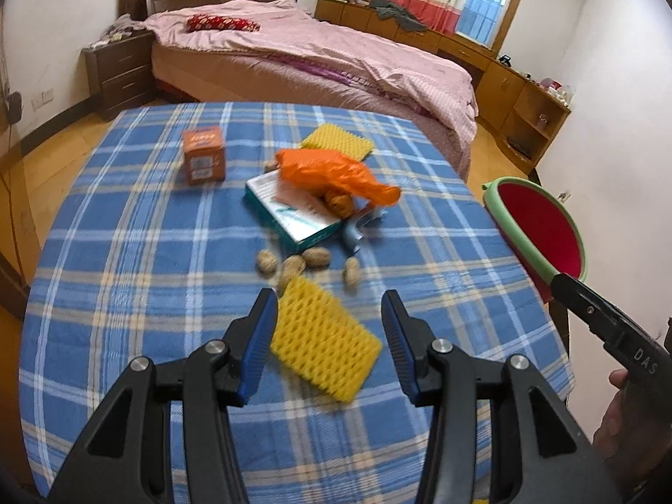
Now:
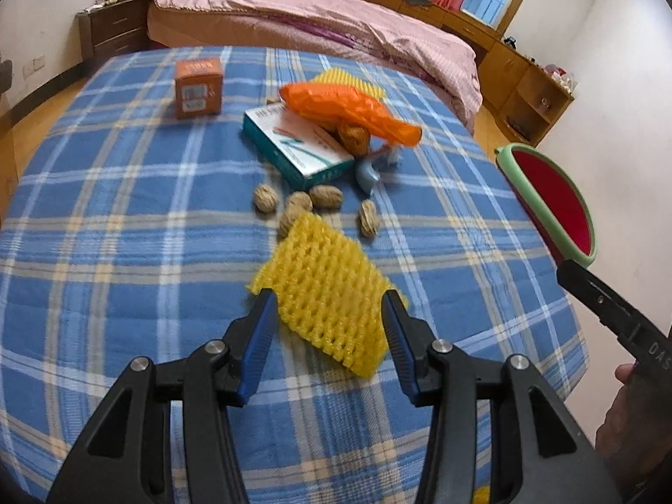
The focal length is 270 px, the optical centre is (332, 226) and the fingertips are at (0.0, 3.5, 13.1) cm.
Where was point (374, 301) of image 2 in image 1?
[352, 344]
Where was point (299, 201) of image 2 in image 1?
[294, 263]
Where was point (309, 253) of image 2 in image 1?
[301, 308]
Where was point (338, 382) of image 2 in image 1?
[325, 405]
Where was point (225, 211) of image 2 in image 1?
[234, 273]
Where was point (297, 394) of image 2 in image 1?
[293, 414]
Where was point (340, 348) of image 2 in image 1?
[324, 379]
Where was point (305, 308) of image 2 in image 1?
[298, 350]
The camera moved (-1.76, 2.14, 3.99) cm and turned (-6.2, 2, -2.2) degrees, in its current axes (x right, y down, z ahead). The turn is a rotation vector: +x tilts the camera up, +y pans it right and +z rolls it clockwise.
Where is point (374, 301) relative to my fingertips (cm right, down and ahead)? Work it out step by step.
Match in image 1: (352, 344)
Lens distortion: small
Corrected for the turn = (352, 344) rotated by (6.2, -2, 2.2) degrees = (338, 311)
Parallax in x = 338 - 374 = -36 px
Pixels from centre = 338 - 332 = 6 px
Depth = (focal length * move right - pixels from centre * move ahead) / parallax = (270 * (-1.76) - 6 * 3.99) / (-36) = (-475.2 - 23.94) / (-36) = -499.14 / (-36) = 13.9 cm
Right of the camera = (x - centre x) * depth / focal length = (374 - 332) * 13.9 / 270 = 2.2 cm
Down from the camera = (y - centre y) * depth / focal length = (301 - 226) * 13.9 / 270 = 3.9 cm
Offset = (right, down, depth) - fingertips = (2.2, 3.9, 13.9) - (0.0, 3.5, 13.1) = (2.2, 0.4, 0.8) cm
Between the fingers? maybe
